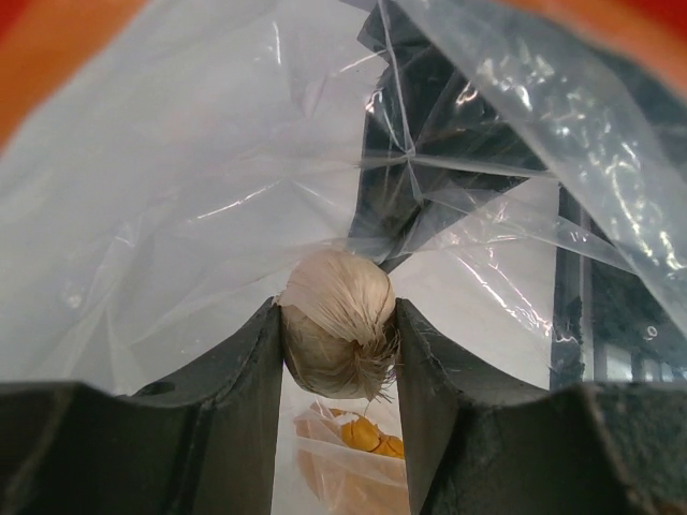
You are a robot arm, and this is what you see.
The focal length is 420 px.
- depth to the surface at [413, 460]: 0.103m
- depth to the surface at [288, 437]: 0.232m
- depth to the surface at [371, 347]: 0.124m
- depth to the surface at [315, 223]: 0.323m
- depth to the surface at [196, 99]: 0.373m
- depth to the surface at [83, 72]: 0.362m
